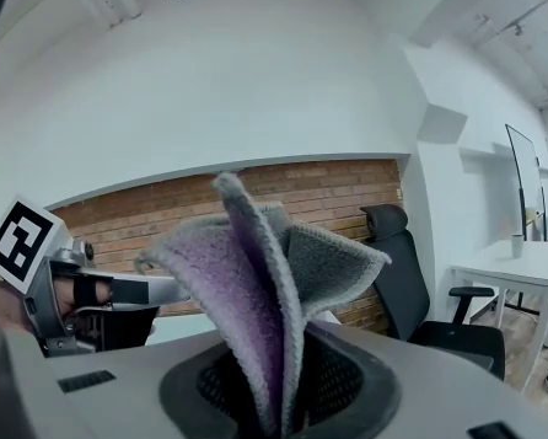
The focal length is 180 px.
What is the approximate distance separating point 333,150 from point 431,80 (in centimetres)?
74.4

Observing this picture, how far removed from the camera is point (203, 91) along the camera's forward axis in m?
0.792

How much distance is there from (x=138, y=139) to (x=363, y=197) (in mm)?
1204

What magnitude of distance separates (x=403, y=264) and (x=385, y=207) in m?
0.302

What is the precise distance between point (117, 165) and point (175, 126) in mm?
339

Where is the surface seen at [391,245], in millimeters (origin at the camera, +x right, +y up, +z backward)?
(561, -121, -786)

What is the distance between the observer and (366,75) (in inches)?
34.53

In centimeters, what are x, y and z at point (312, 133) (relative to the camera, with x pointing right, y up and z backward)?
(18.0, 41.0, -82.7)

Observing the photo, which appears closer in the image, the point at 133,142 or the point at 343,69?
the point at 133,142

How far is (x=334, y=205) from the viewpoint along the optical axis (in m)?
0.963

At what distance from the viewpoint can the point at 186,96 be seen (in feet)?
2.571

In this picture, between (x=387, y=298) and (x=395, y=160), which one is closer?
(x=387, y=298)

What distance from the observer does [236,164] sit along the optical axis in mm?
819

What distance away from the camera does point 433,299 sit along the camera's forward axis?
78.1 cm

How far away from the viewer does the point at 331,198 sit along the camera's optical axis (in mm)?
963

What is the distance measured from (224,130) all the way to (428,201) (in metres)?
1.093

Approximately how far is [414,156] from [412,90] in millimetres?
371

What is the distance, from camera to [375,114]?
2.845 ft

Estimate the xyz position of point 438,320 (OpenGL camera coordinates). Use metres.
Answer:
(0.939, -0.578, -0.757)

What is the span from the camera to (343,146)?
0.839m
